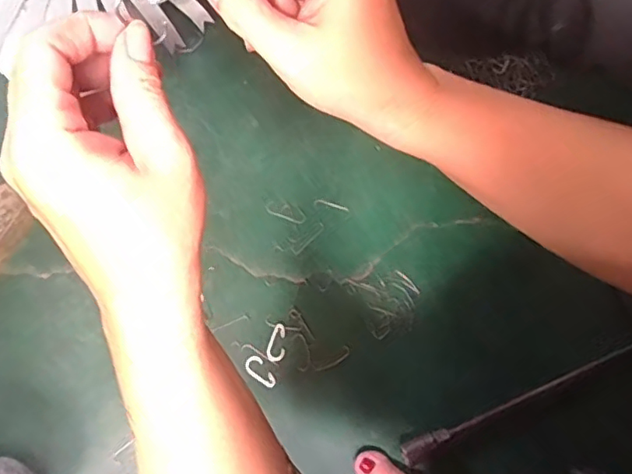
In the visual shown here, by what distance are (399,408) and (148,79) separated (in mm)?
469

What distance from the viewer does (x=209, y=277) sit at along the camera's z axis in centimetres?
60.6

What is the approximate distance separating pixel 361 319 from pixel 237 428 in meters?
0.350

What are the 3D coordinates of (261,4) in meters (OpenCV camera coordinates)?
(-0.023, -0.098, 0.236)

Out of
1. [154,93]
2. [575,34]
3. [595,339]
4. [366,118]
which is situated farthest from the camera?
[595,339]

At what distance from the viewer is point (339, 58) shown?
0.797 feet

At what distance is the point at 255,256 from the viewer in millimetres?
611

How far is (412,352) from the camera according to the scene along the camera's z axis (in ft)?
1.975

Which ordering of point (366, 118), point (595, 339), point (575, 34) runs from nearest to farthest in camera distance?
point (366, 118) → point (575, 34) → point (595, 339)

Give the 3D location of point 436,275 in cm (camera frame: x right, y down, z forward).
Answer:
(12.8, 4.1, 61.7)

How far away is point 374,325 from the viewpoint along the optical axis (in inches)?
23.86

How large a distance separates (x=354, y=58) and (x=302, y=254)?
1.256 feet

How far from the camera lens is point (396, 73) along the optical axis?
9.91 inches

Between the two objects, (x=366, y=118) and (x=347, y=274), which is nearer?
(x=366, y=118)

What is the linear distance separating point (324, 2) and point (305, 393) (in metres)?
0.448

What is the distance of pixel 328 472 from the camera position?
1.921 feet

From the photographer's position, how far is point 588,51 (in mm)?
311

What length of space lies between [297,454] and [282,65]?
1.481 feet

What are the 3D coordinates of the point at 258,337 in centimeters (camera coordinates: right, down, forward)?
(-6.1, 10.5, 59.9)

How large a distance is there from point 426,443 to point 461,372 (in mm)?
79

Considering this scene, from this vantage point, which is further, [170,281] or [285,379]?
[285,379]

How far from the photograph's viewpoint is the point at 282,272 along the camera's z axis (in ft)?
1.998

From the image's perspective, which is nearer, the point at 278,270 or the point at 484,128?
the point at 484,128
